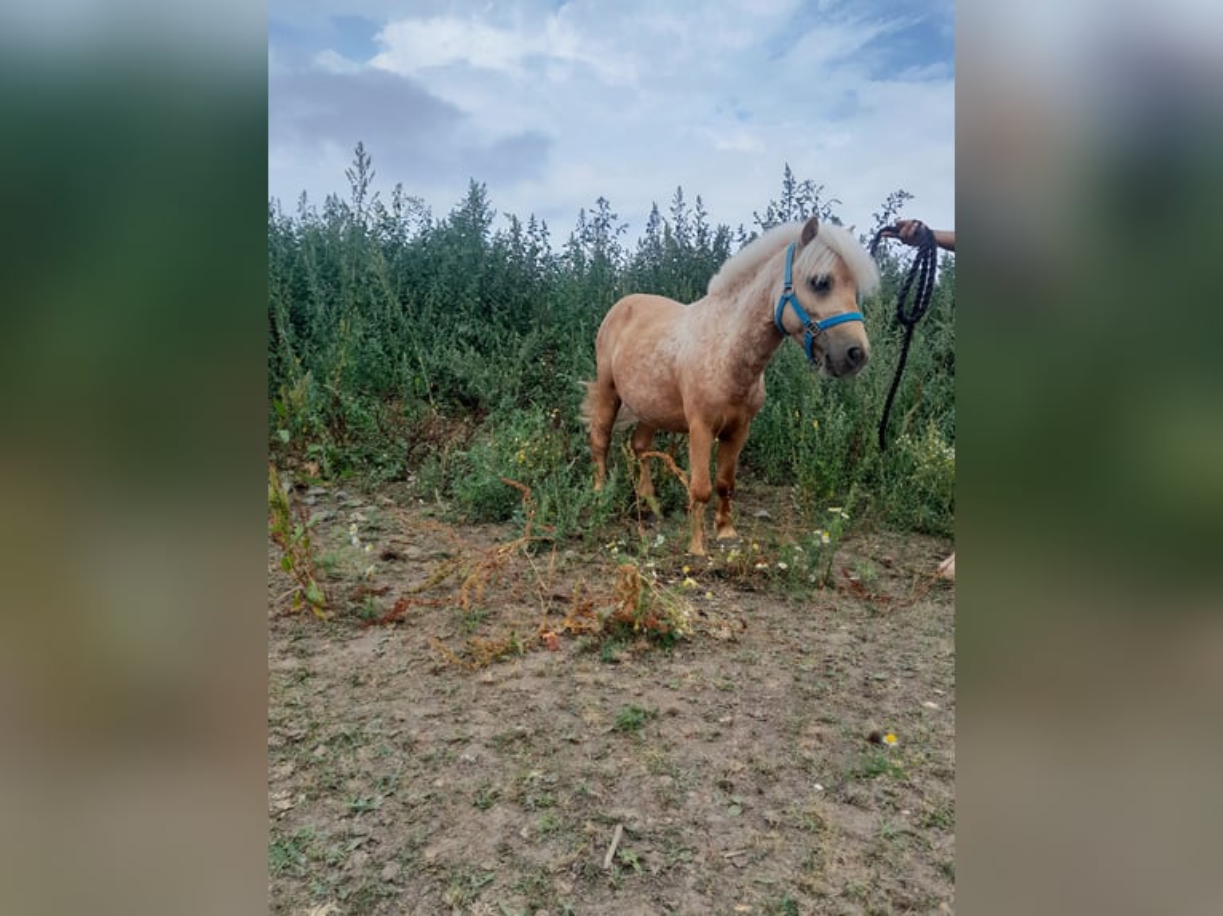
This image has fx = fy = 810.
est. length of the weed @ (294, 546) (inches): 17
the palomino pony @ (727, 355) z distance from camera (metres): 2.63
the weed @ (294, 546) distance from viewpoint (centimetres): 215
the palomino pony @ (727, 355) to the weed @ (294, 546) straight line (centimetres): 142
